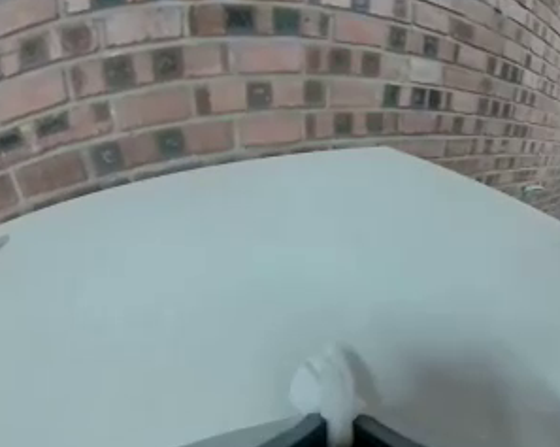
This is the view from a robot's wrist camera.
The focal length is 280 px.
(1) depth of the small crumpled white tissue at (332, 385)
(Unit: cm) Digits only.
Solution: 10.0
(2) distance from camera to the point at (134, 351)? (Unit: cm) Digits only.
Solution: 15.9
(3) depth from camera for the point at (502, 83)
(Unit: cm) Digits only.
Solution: 65.7
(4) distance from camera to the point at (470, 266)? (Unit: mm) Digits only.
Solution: 206
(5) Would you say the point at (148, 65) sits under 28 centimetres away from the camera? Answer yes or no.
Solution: no
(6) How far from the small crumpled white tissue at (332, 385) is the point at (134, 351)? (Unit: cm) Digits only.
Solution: 12.7
